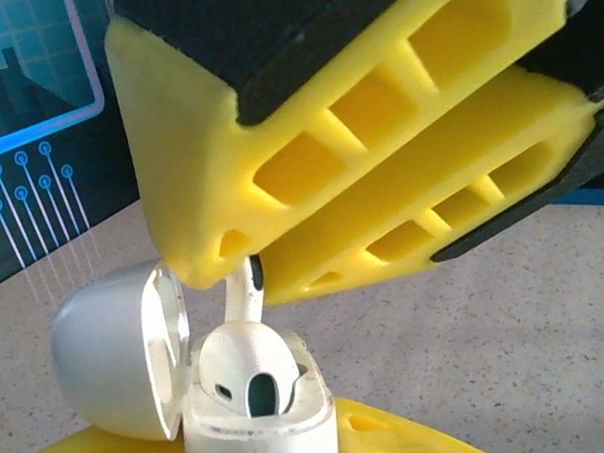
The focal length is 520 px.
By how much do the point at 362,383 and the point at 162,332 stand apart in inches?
11.92

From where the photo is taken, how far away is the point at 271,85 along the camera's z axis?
2.08 inches

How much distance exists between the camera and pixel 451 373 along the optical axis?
13.58 inches

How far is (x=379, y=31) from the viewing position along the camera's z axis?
5.2 centimetres

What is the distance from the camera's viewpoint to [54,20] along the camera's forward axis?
0.643m

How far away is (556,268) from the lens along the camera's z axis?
0.436 metres

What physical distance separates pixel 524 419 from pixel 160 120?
12.00 inches

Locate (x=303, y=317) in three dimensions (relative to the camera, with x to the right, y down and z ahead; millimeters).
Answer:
(0, 75, 429)

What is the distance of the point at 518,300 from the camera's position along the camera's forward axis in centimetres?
40.5

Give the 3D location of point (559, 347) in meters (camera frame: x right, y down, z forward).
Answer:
(0.168, 0.079, 0.352)

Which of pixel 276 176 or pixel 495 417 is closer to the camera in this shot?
pixel 276 176

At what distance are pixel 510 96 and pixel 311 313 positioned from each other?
36.4 centimetres

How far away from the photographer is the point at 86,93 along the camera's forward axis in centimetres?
69.3

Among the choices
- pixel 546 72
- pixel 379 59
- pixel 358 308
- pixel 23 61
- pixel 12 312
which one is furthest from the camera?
pixel 23 61

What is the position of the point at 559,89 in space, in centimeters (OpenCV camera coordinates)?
(3.6, -1.9, 7.7)

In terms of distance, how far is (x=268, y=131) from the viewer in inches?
2.26

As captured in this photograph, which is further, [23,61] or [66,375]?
[23,61]

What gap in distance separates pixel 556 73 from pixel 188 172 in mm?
55

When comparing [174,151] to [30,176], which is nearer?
[174,151]

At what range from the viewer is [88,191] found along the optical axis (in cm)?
70.3

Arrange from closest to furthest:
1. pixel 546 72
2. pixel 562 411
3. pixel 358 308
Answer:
pixel 546 72 → pixel 562 411 → pixel 358 308

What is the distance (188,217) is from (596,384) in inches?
12.87

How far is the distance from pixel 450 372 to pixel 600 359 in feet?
0.298
